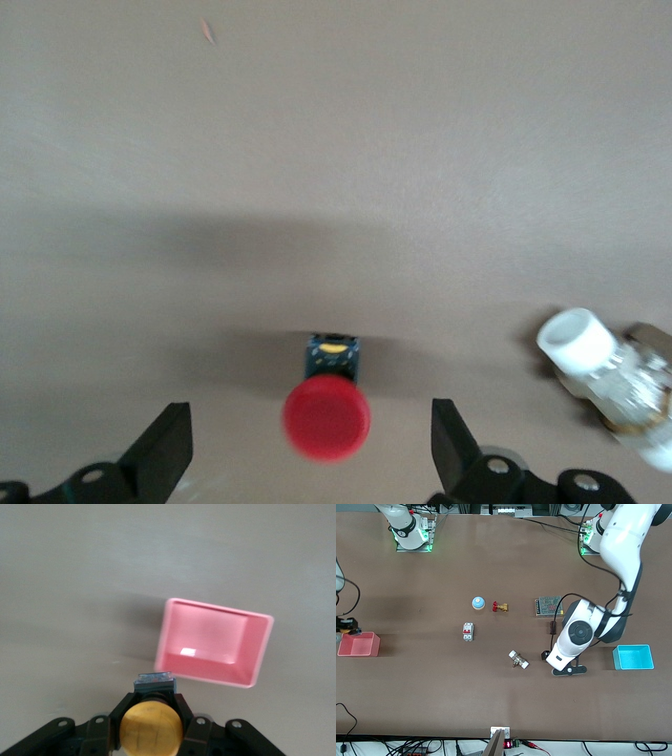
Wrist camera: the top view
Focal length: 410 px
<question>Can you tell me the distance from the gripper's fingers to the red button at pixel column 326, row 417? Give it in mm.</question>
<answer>Roughly 15 mm.</answer>
